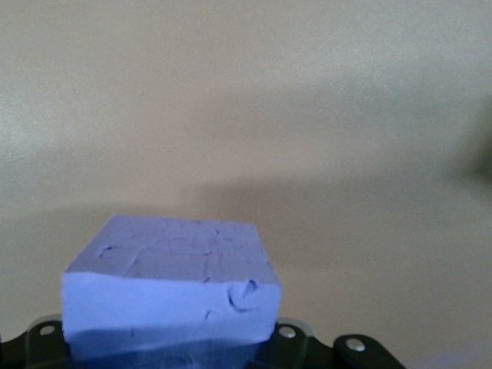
Question: Looking at the small matte purple foam cube seen at (x=157, y=282), how wide is it? Measure in metres. Leave out the unit.
Answer: 0.063

Question: Estimate the camera's range to the small matte purple foam cube seen at (x=157, y=282). Measure in metres. Leave out the unit.
Answer: 0.099

